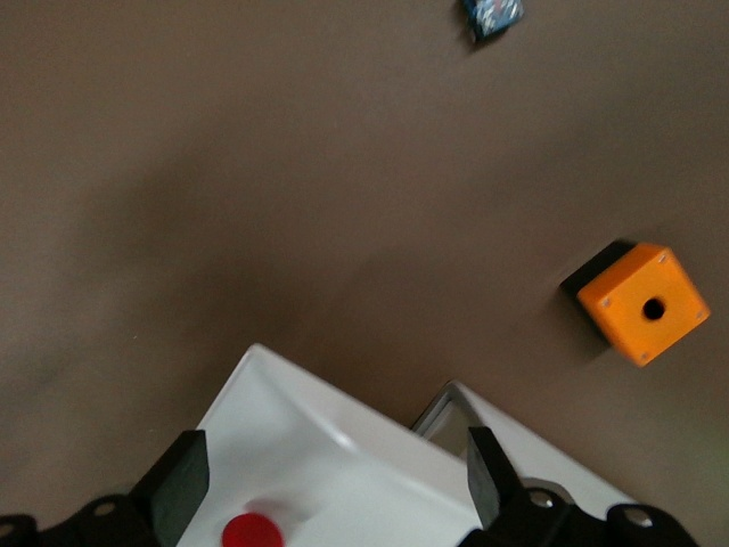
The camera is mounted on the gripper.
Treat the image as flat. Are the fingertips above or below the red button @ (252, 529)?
above

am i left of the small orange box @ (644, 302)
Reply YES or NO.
YES

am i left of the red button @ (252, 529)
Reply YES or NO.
NO

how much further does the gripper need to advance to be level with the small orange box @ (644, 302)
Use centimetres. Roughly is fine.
approx. 20 centimetres

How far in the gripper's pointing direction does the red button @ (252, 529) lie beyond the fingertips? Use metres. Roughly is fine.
approx. 0.09 metres

